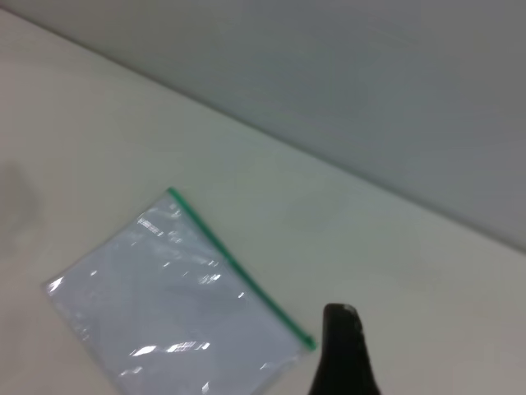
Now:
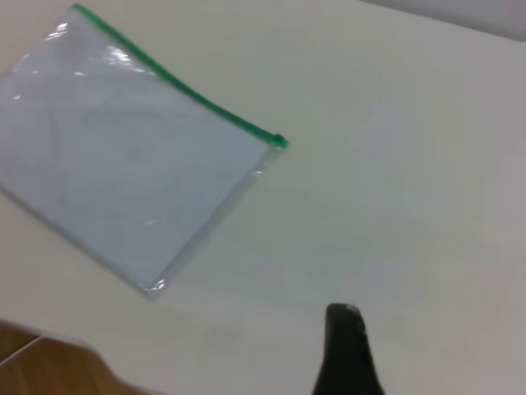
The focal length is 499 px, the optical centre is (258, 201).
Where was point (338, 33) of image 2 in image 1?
[388, 238]
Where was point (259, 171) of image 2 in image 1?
[288, 368]
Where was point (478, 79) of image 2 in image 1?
[508, 309]
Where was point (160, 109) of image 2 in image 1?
[221, 292]
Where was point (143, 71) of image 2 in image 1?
[215, 252]
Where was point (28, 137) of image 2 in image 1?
[116, 302]
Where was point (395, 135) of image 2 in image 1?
[415, 356]
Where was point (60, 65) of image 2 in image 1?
[153, 237]
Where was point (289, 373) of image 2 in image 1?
out of view
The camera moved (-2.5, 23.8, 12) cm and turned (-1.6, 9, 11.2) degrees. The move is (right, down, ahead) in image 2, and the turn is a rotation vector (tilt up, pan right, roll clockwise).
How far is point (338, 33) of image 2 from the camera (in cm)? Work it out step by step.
Same point in image 1: (388, 238)
Lens distortion: small
Corrected for the turn = (388, 238) rotated by (1.6, -9, -11.2) degrees = (311, 206)
Disparity in y = 206 - 33 = 173 px
Pixels from centre = 206 - 201 = 5 px
Depth = (focal length · move down - pixels from centre · move ahead) / disparity = (499 · 23.8 - 5 · 12) / 173 = (11876.2 - 60) / 173 = 11816.2 / 173 = 68.3 cm
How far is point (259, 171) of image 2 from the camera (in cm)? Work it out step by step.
Same point in image 1: (288, 368)
Lens distortion: small
Corrected for the turn = (288, 368) rotated by (1.6, -9, -11.2) degrees = (240, 351)
Disparity in y = 351 - 171 = 180 px
Pixels from centre = 351 - 201 = 150 px
Depth = (focal length · move down - pixels from centre · move ahead) / disparity = (499 · 23.8 - 150 · 12) / 180 = (11876.2 - 1800) / 180 = 10076.2 / 180 = 56.0 cm
